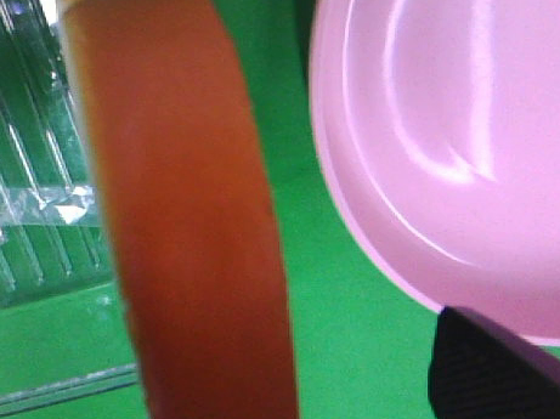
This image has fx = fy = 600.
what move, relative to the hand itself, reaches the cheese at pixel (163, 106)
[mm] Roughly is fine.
4 to the left, 57 up, 30 back

